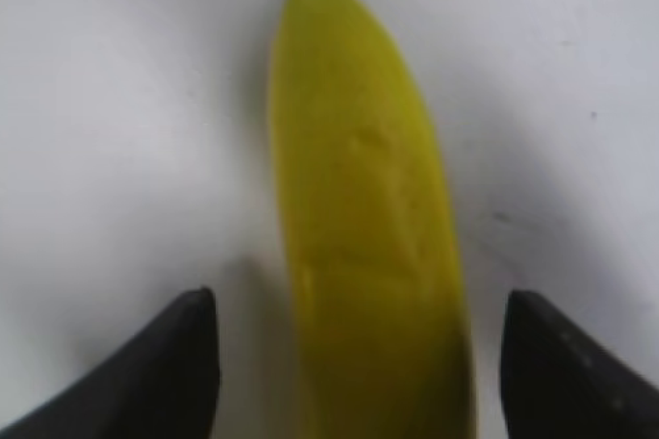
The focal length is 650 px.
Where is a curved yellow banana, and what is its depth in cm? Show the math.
Location: (371, 254)
Edges: (285, 238), (454, 225)
Size in pixels = sqrt((454 - 285)**2 + (238 - 225)**2) = 169 px
True size ~ 3.1 cm
Depth = focal length * true size / size in pixels = 650 * 3.1 / 169 = 11.9 cm
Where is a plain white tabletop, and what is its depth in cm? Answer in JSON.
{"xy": [83, 109], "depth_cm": 13.4}
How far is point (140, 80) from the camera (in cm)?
13.5
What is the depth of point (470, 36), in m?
0.144
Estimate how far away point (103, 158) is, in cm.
13.6
